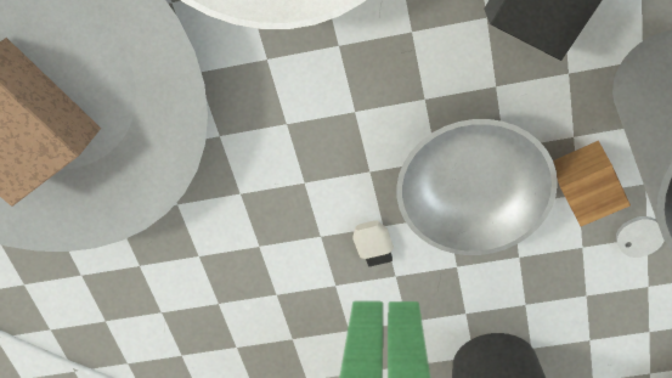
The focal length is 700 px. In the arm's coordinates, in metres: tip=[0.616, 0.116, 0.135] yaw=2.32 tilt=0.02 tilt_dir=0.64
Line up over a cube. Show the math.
Cube: pixel (589, 184)
Spot straight below the gripper: (389, 23)
Error right in the picture ≈ 0.105 m
Error up in the picture ≈ -0.076 m
Picture right, in the arm's axes = (cos(yaw), sin(yaw)) = (cos(2.32), sin(2.32)) = (-0.681, 0.732)
Picture up, in the arm's axes = (-sin(yaw), cos(yaw)) = (-0.732, -0.681)
Move = error right × picture right + error up × picture up = 0.105 × (-0.681, 0.732) + (-0.076) × (-0.732, -0.681) = (-0.016, 0.129) m
Target = tip + move = (0.616, 0.116) + (-0.016, 0.129) = (0.600, 0.245) m
Distance to move = √((-0.016)² + 0.129²) = 0.130 m
Lined up before moving (within 0.02 m)? 0.130 ≥ 0.02, so no
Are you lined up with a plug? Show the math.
Plug: pixel (373, 243)
Spot straight below the gripper: (389, 23)
Error right in the picture ≈ -0.007 m
Error up in the picture ≈ -0.130 m
Picture right, in the arm's axes = (cos(yaw), sin(yaw)) = (cos(2.32), sin(2.32)) = (-0.681, 0.732)
Picture up, in the arm's axes = (-sin(yaw), cos(yaw)) = (-0.732, -0.681)
Move = error right × picture right + error up × picture up = -0.007 × (-0.681, 0.732) + (-0.130) × (-0.732, -0.681) = (0.100, 0.083) m
Target = tip + move = (0.616, 0.116) + (0.100, 0.083) = (0.716, 0.199) m
Distance to move = √(0.100² + 0.083²) = 0.130 m
Lined up (within 0.02 m)? 0.130 ≥ 0.02, so no
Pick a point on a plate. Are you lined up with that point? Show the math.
Plate: pixel (113, 82)
Spot straight below the gripper: (389, 23)
Error right in the picture ≈ -0.143 m
Error up in the picture ≈ -0.032 m
Picture right, in the arm's axes = (cos(yaw), sin(yaw)) = (cos(2.32), sin(2.32)) = (-0.681, 0.732)
Picture up, in the arm's axes = (-sin(yaw), cos(yaw)) = (-0.732, -0.681)
Move = error right × picture right + error up × picture up = -0.143 × (-0.681, 0.732) + (-0.032) × (-0.732, -0.681) = (0.121, -0.083) m
Target = tip + move = (0.616, 0.116) + (0.121, -0.083) = (0.737, 0.033) m
Distance to move = √(0.121² + (-0.083)²) = 0.147 m
Lined up (within 0.02 m)? 0.147 ≥ 0.02, so no
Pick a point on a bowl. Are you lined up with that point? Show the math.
Bowl: pixel (476, 186)
Spot straight below the gripper: (389, 23)
Error right in the picture ≈ 0.051 m
Error up in the picture ≈ -0.094 m
Picture right, in the arm's axes = (cos(yaw), sin(yaw)) = (cos(2.32), sin(2.32)) = (-0.681, 0.732)
Picture up, in the arm's axes = (-sin(yaw), cos(yaw)) = (-0.732, -0.681)
Move = error right × picture right + error up × picture up = 0.051 × (-0.681, 0.732) + (-0.094) × (-0.732, -0.681) = (0.034, 0.101) m
Target = tip + move = (0.616, 0.116) + (0.034, 0.101) = (0.650, 0.217) m
Distance to move = √(0.034² + 0.101²) = 0.107 m
Lined up (within 0.02 m)? 0.107 ≥ 0.02, so no
